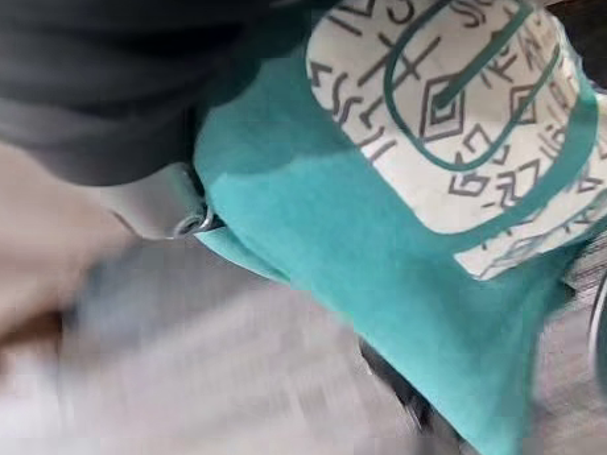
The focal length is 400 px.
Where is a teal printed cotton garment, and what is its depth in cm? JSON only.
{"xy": [366, 281], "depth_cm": 8.2}
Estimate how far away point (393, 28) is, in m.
0.083
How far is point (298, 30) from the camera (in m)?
0.076
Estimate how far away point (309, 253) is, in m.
0.082
